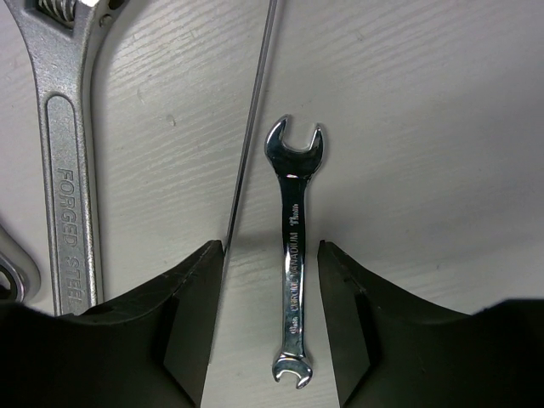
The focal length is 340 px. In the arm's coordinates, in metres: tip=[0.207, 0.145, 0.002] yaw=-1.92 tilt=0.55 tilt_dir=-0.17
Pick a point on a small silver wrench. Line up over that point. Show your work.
Small silver wrench: at (291, 246)
Where the gripper would land: (269, 247)
Gap right in the picture ≈ 0.010 m
Gap up in the picture ≈ 0.002 m
Picture right, in the arm's axes = (cos(yaw), sin(yaw)) = (cos(-1.92), sin(-1.92)) = (-0.342, -0.940)
Picture up, in the arm's axes = (-sin(yaw), cos(yaw)) = (0.940, -0.342)
Move = gap right · picture right + gap up · picture up = 0.010 · (-0.342, -0.940) + 0.002 · (0.940, -0.342) = (-0.002, -0.010) m
New position = tip + move = (0.207, 0.145) + (-0.002, -0.010) = (0.205, 0.135) m
Distance to move = √((-0.002)² + (-0.010)²) = 0.010 m
Already lined up (within 0.02 m)? 0.010 < 0.02, so yes
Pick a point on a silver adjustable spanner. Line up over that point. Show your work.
Silver adjustable spanner: at (69, 178)
Where the gripper would land: (269, 247)
Gap right in the picture ≈ -0.086 m
Gap up in the picture ≈ 0.032 m
Picture right, in the arm's axes = (cos(yaw), sin(yaw)) = (cos(-1.92), sin(-1.92)) = (-0.342, -0.940)
Picture up, in the arm's axes = (-sin(yaw), cos(yaw)) = (0.940, -0.342)
Move = gap right · picture right + gap up · picture up = -0.086 · (-0.342, -0.940) + 0.032 · (0.940, -0.342) = (0.059, 0.070) m
New position = tip + move = (0.207, 0.145) + (0.059, 0.070) = (0.266, 0.215) m
Distance to move = √(0.059² + 0.070²) = 0.092 m
Already lined up (within 0.02 m)? 0.092 ≥ 0.02, so no
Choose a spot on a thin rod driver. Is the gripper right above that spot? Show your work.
Thin rod driver: at (253, 111)
Where the gripper would land: (269, 247)
Gap right in the picture ≈ -0.004 m
Gap up in the picture ≈ 0.059 m
Picture right, in the arm's axes = (cos(yaw), sin(yaw)) = (cos(-1.92), sin(-1.92)) = (-0.342, -0.940)
Picture up, in the arm's axes = (-sin(yaw), cos(yaw)) = (0.940, -0.342)
Move = gap right · picture right + gap up · picture up = -0.004 · (-0.342, -0.940) + 0.059 · (0.940, -0.342) = (0.057, -0.016) m
New position = tip + move = (0.207, 0.145) + (0.057, -0.016) = (0.264, 0.129) m
Distance to move = √(0.057² + (-0.016)²) = 0.059 m
Lined up (within 0.02 m)? 0.059 ≥ 0.02, so no
